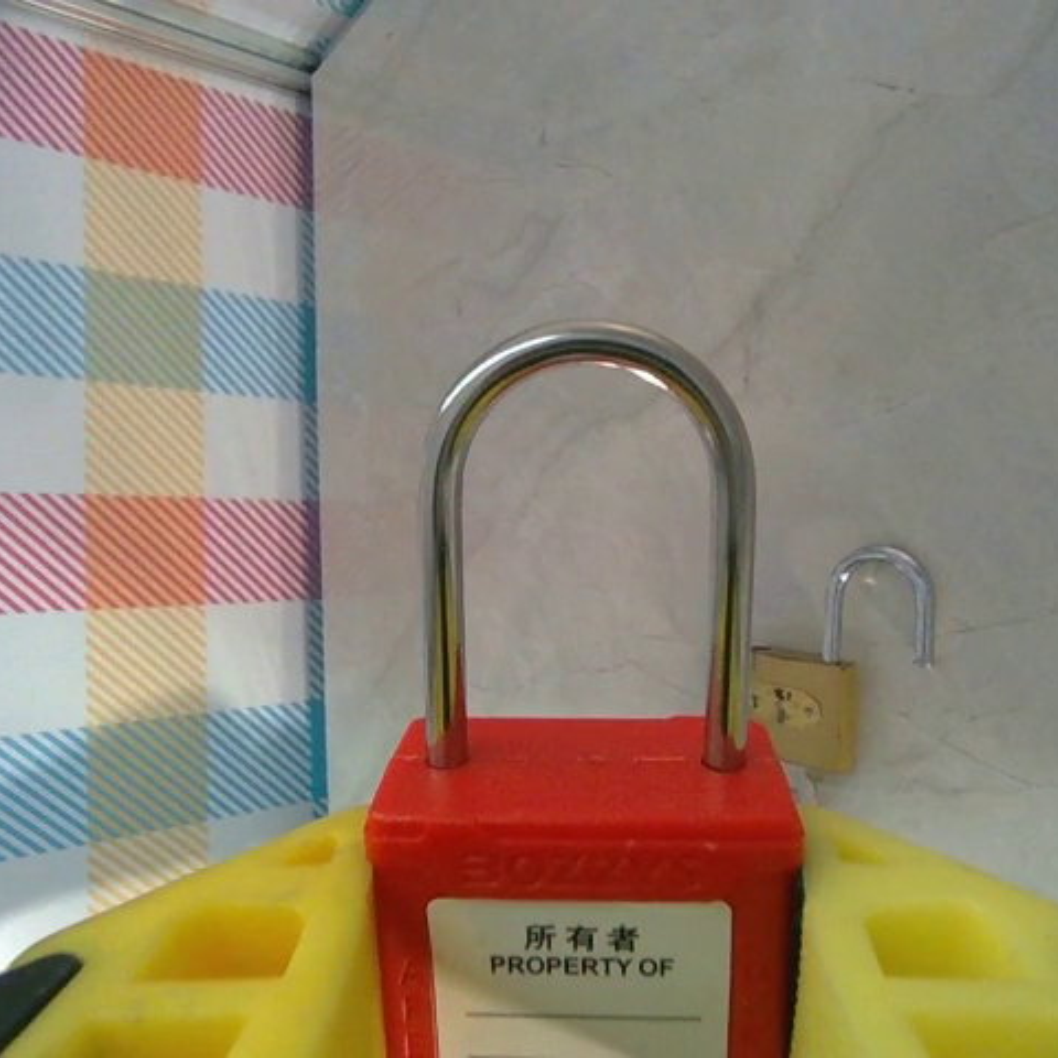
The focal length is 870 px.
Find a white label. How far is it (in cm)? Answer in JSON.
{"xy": [541, 979], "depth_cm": 7.7}
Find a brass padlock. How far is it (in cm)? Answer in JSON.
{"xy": [805, 693], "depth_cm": 31.4}
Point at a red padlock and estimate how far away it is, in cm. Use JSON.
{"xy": [585, 880], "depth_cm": 7.5}
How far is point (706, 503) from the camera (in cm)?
37.5
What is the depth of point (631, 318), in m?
0.41
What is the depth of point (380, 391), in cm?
61.9
